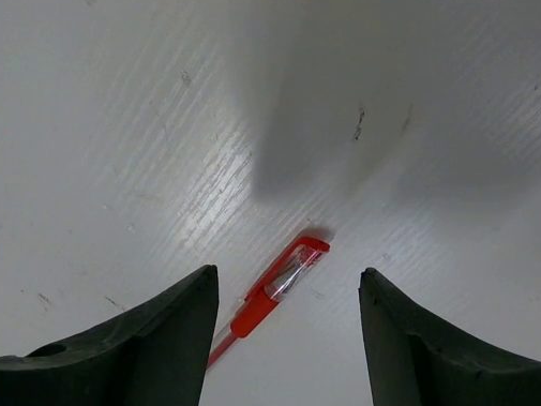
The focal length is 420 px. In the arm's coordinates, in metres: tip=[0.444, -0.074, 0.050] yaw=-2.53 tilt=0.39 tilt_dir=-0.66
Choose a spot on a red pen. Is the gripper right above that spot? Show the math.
Red pen: pixel (305, 250)
Spot straight below the gripper: (300, 231)
Gap right in the image ≈ 0.004 m
Gap up in the image ≈ -0.005 m
Image right, in the arm's axes = (cos(yaw), sin(yaw)) = (cos(-2.53), sin(-2.53)) = (-0.819, -0.574)
Image up, in the arm's axes = (-sin(yaw), cos(yaw)) = (0.574, -0.819)
Move = gap right × image right + gap up × image up = 0.004 × (-0.819, -0.574) + (-0.005) × (0.574, -0.819) = (-0.006, 0.002) m
New position = tip + move = (0.444, -0.074) + (-0.006, 0.002) = (0.438, -0.072) m
Length of the move = √((-0.006)² + 0.002²) = 0.006 m
Lined up (within 0.02 m)? 0.006 < 0.02, so yes
